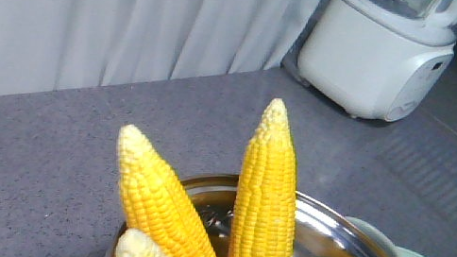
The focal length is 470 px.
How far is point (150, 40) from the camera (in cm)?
69.8
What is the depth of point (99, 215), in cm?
50.0
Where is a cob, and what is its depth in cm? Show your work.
Pixel: (261, 245)
Opposite edges: (234, 216), (294, 223)
Size in the image = √((294 - 234)² + (223 - 216)²) = 60 px
Actual size ≈ 4.5 cm
Depth = focal length × actual size / size in the image = 470 × 4.5 / 60 = 35.2 cm
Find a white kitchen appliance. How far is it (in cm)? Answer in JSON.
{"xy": [379, 48], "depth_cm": 76.0}
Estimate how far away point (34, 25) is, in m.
0.553
